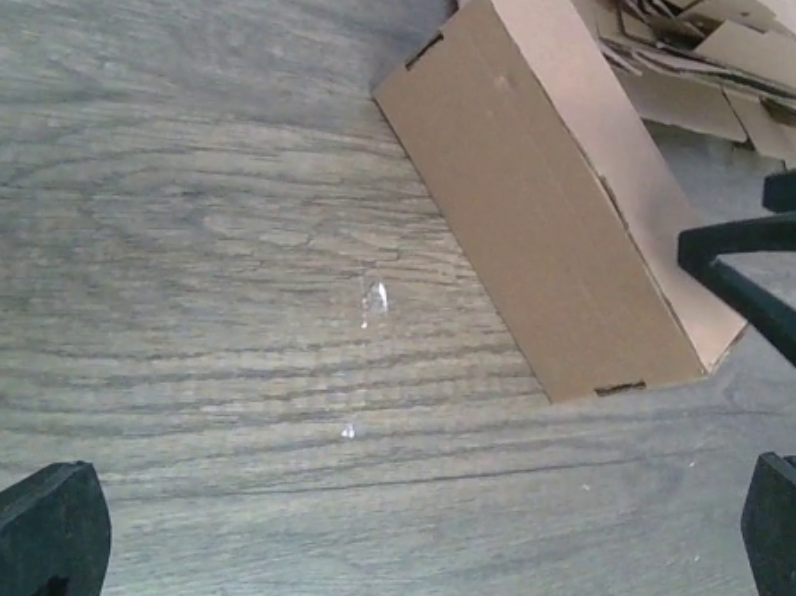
**how wide would u say the box at (560, 196) is**
4.0 inches

**Please tell me the depth of the box at (560, 196) as seen from the camera.**
11.5 inches

**What is the maximum extent of the box at (560, 196)?**
7.0 inches

